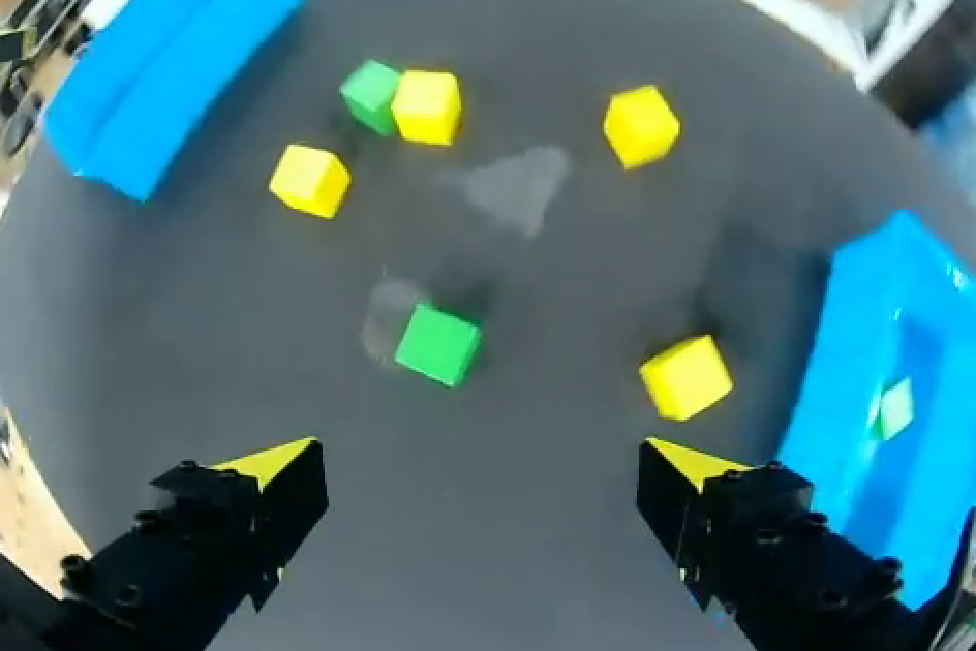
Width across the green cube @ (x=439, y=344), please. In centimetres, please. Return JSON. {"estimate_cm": 3.2}
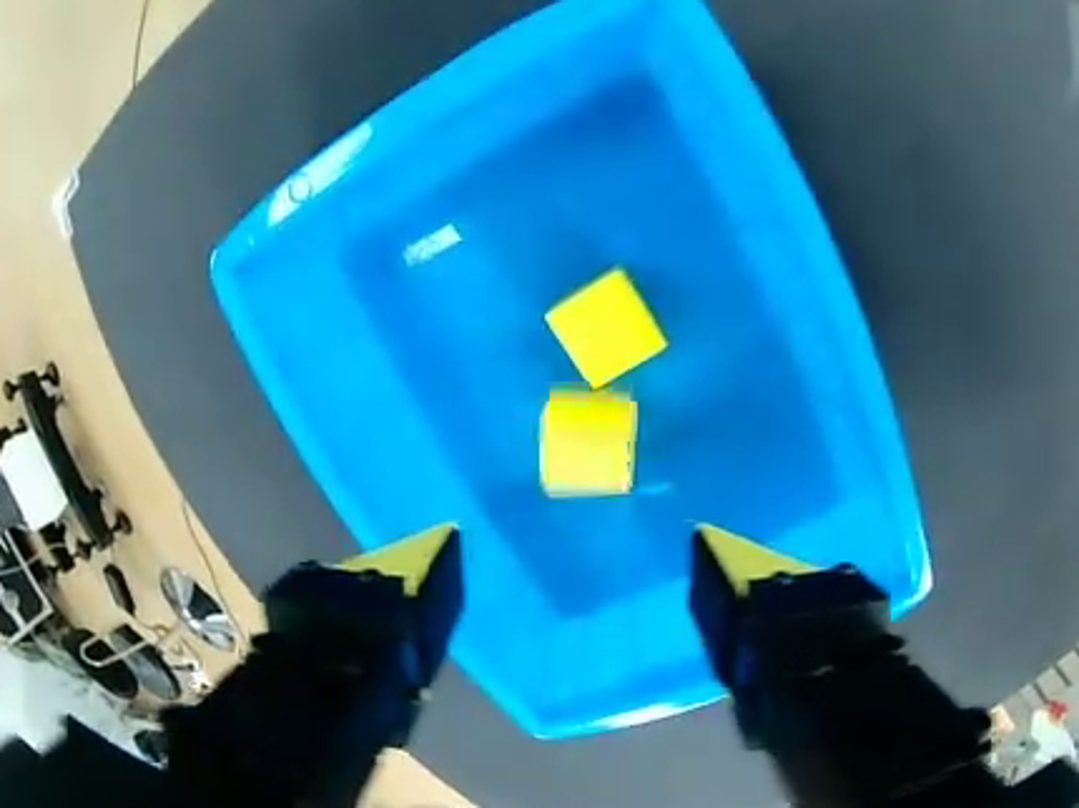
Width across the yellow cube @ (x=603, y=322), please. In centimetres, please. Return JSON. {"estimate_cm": 3.2}
